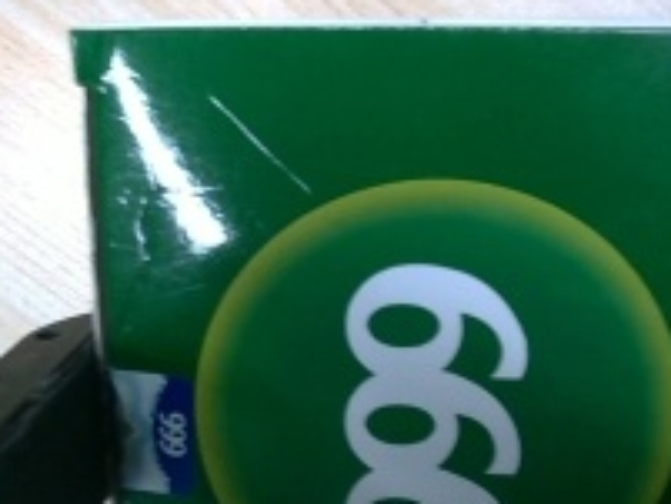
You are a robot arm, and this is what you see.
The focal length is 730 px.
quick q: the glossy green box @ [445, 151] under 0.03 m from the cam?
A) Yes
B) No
B) No
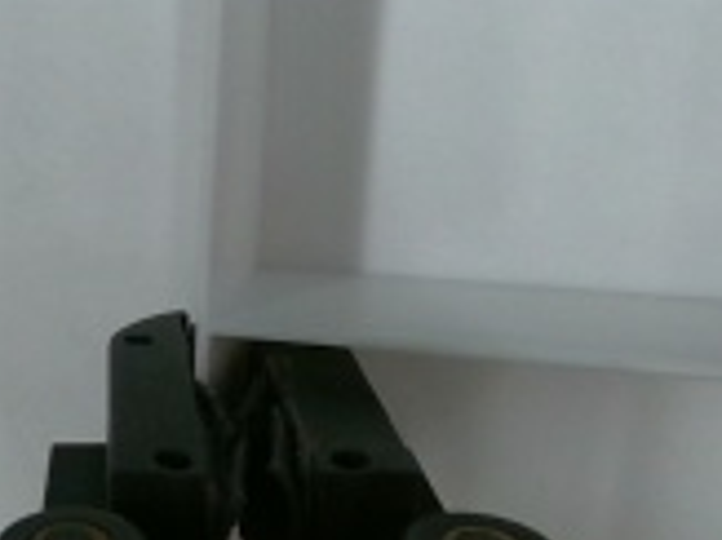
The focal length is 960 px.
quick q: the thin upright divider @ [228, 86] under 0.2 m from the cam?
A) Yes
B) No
A) Yes
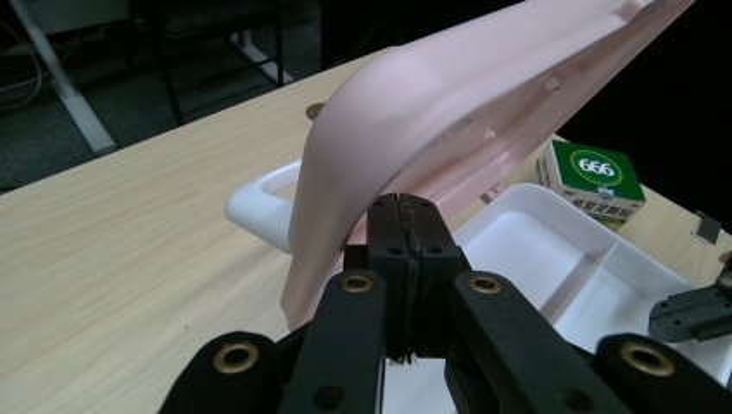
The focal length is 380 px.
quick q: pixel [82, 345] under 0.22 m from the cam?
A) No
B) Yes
A) No
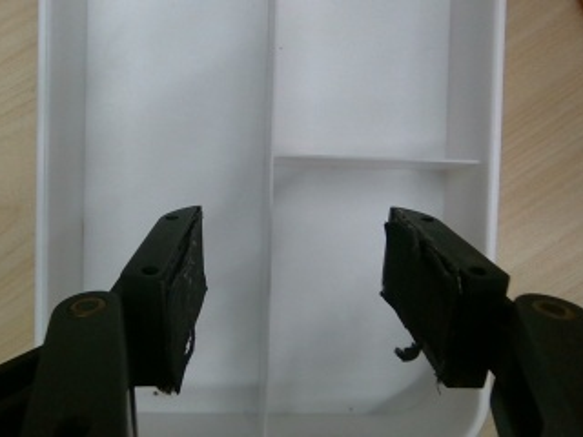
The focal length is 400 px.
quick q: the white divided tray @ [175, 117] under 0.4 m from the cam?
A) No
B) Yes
B) Yes
